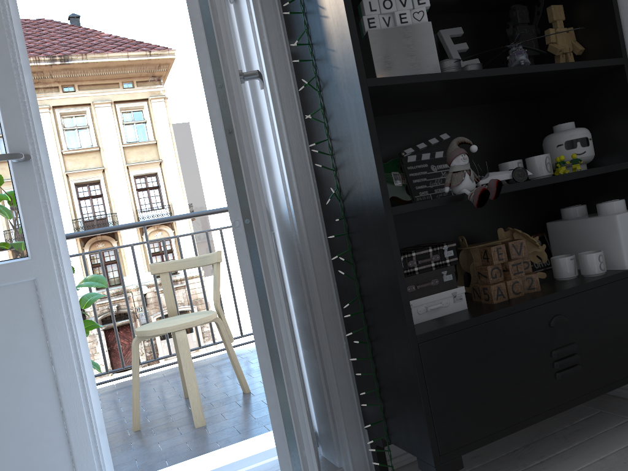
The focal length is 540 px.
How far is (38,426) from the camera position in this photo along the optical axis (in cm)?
141

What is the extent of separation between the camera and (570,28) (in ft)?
5.59

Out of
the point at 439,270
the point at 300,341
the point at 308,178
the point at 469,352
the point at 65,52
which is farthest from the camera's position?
the point at 65,52

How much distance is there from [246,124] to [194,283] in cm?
2317

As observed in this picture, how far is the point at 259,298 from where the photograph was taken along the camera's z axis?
3.57 ft

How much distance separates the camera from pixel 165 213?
23.0 m

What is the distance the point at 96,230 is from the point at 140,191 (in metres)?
20.7

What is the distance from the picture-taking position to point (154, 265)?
2.76 m

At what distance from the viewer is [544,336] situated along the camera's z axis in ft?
4.63

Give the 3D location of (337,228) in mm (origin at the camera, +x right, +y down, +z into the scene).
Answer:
(65, -32, 1488)

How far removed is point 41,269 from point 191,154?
44.4m

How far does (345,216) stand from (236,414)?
1.31m

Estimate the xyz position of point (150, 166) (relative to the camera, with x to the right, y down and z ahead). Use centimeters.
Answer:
(-698, -314, 2324)

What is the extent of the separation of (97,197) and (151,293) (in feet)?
14.8

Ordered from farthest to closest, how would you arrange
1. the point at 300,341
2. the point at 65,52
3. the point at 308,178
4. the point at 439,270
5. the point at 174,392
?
the point at 65,52 > the point at 174,392 > the point at 300,341 > the point at 308,178 > the point at 439,270

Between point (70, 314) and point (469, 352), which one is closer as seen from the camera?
point (469, 352)

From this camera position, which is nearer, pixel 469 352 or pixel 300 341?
pixel 469 352

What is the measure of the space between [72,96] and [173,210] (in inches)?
239

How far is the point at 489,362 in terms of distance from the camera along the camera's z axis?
4.39 feet

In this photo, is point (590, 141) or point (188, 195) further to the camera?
point (188, 195)

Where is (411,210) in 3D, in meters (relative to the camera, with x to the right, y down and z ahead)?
(0.23, -0.07, 1.28)

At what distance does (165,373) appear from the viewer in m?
3.48

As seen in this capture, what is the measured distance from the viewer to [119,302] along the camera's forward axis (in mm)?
22320
